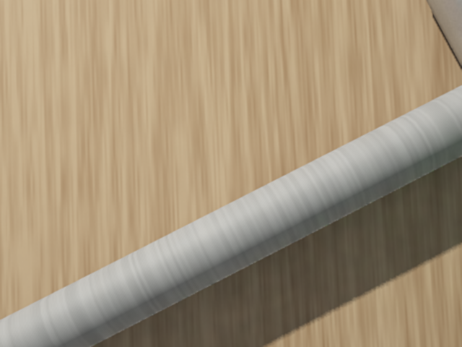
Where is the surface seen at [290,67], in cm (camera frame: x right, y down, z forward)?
(2.5, -4.5, 25.7)

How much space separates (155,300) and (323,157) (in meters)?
0.084

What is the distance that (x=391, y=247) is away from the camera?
252 mm

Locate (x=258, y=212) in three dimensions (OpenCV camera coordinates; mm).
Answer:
(10, 14, 228)

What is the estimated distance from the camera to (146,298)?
0.739 feet

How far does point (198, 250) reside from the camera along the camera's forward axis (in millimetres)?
226

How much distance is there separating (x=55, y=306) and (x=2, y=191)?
57 mm

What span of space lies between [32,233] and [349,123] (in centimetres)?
13.9

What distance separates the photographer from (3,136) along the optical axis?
0.254 metres

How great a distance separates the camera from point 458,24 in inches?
9.38

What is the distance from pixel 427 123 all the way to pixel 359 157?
2.9cm

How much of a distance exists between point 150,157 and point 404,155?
0.333 ft

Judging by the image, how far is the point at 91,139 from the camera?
0.833 feet

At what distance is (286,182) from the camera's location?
0.232 metres

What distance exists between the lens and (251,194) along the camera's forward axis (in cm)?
23.5

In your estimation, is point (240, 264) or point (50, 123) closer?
point (240, 264)

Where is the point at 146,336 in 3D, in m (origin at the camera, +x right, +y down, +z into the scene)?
(-0.034, 0.066, 0.248)

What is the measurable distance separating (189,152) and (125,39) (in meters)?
0.055

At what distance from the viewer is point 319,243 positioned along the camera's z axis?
25.2 centimetres

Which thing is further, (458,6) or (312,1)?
(312,1)
